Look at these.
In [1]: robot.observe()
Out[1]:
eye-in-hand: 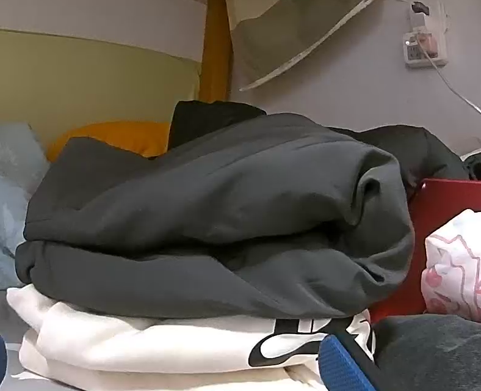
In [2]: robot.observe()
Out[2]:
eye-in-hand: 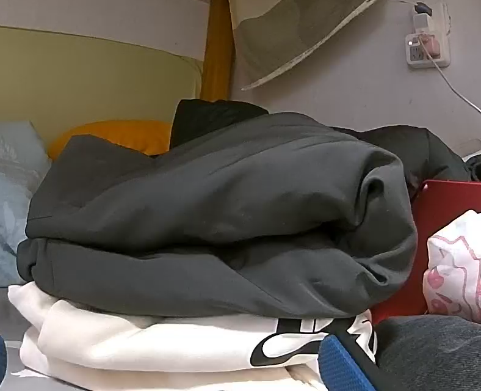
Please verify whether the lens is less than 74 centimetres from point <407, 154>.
yes
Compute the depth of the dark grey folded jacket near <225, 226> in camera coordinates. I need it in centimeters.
23.4 centimetres
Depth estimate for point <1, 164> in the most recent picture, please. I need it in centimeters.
52.8 centimetres
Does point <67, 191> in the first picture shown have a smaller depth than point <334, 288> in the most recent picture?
no
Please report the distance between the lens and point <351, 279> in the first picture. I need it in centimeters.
22.2 centimetres
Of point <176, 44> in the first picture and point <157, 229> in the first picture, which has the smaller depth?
point <157, 229> in the first picture
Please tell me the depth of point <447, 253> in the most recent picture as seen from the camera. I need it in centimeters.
24.6 centimetres
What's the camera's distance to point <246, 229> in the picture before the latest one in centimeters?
23.4 centimetres
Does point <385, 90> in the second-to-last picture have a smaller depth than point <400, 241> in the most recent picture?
no
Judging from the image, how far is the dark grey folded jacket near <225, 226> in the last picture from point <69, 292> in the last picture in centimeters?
11.6 centimetres
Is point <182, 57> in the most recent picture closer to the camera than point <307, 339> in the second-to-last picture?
no
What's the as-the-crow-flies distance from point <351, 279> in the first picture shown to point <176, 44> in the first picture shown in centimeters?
113.4 centimetres
